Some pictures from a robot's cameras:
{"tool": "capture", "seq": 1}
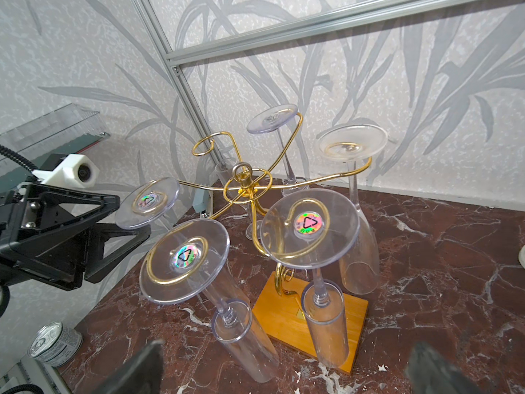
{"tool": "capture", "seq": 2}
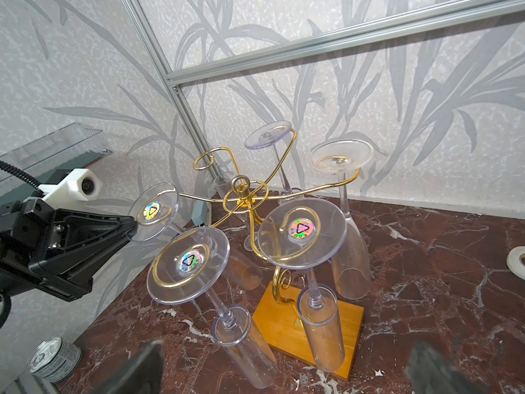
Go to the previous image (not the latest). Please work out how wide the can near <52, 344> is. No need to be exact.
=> around 9 cm
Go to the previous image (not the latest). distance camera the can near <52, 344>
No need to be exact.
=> around 54 cm
